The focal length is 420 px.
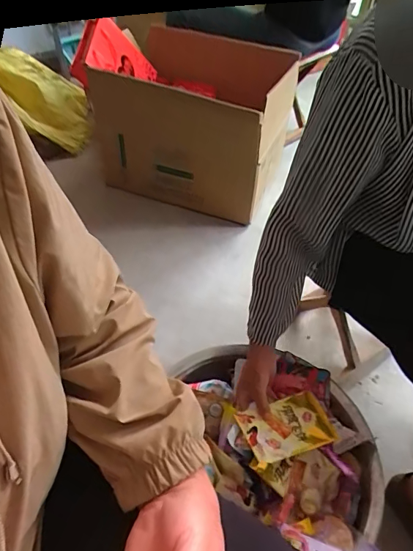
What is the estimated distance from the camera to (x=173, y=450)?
0.37m

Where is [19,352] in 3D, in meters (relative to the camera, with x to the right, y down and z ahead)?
(-0.121, 0.050, 0.274)

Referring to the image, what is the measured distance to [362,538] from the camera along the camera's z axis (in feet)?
2.19

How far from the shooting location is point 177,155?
132.2 cm

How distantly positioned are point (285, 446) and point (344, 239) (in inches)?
14.40

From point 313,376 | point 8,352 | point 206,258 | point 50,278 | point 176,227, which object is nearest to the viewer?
point 8,352

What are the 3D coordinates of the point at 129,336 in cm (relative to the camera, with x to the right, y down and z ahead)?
(-7.6, 6.0, 41.7)

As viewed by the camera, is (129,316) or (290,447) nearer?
(129,316)

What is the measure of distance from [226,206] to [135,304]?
0.98 meters

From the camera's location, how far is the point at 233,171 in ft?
4.16

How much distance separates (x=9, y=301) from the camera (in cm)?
26.1

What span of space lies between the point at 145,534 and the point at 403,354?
56.8 cm

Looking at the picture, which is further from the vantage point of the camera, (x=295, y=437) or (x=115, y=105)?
(x=115, y=105)

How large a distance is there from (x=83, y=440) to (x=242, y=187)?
1030 mm

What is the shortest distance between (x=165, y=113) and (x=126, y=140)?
18.4cm

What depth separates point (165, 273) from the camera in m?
1.38

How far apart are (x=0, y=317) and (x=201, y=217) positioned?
1202mm

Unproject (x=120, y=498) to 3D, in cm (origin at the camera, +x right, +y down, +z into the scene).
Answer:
(-7.5, 19.4, 36.9)

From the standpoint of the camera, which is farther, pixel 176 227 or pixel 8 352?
pixel 176 227

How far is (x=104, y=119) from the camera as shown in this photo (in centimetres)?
137.3

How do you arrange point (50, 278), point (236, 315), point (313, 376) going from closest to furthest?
1. point (50, 278)
2. point (313, 376)
3. point (236, 315)

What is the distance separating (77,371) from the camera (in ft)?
1.31

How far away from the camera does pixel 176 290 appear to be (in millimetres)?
1334
